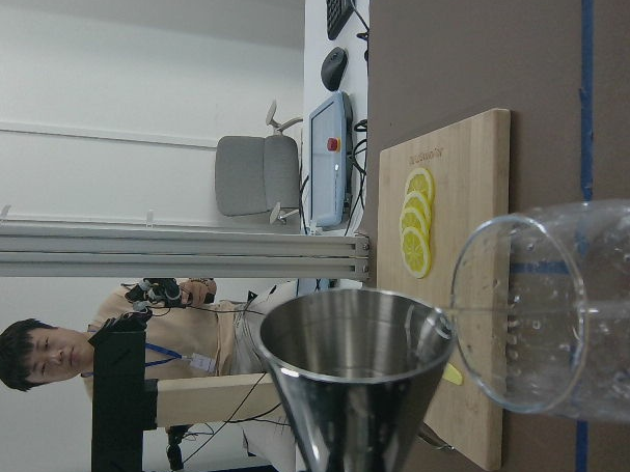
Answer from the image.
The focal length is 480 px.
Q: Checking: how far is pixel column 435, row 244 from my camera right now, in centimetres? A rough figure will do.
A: I'd say 52 centimetres.
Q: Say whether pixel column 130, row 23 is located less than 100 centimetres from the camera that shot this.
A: nope
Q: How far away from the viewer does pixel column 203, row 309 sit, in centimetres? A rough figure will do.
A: About 178 centimetres from the camera.
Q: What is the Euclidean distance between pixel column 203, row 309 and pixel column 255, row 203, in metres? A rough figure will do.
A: Looks like 0.81 metres.
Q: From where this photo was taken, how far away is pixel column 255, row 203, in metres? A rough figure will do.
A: The depth is 2.46 metres.
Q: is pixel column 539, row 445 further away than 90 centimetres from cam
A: nope
